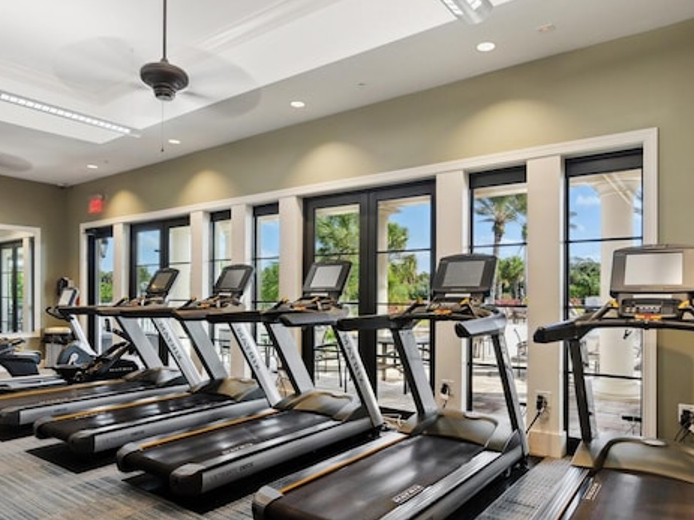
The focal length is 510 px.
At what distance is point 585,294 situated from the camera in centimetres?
415

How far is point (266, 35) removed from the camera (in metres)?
5.08

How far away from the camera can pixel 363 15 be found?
4.49m

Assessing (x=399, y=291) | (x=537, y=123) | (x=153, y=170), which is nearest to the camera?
(x=537, y=123)

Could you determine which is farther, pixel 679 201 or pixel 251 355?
pixel 251 355

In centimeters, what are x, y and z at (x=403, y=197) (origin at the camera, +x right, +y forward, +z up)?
(61, 535, 65)

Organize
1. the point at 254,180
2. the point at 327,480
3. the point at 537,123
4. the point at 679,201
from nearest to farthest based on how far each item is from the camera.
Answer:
the point at 327,480
the point at 679,201
the point at 537,123
the point at 254,180

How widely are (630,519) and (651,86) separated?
10.3 ft

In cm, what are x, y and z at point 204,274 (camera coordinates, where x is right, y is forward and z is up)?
(-196, 714, -22)

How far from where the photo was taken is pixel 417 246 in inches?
207

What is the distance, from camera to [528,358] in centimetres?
423

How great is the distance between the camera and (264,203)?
6.48m

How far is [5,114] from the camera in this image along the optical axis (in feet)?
21.2

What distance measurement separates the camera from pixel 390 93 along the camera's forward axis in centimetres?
520

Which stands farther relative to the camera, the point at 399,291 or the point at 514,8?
the point at 399,291

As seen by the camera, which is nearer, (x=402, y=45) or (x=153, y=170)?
(x=402, y=45)

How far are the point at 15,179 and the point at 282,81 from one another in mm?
6596

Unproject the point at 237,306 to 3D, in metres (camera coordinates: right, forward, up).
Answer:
(-1.08, 5.06, -0.47)

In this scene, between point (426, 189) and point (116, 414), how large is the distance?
3608 mm

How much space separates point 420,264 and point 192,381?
2775 millimetres

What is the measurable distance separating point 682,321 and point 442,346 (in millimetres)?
2281

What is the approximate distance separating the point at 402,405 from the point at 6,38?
5.37 metres

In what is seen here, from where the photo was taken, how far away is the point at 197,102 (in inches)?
230
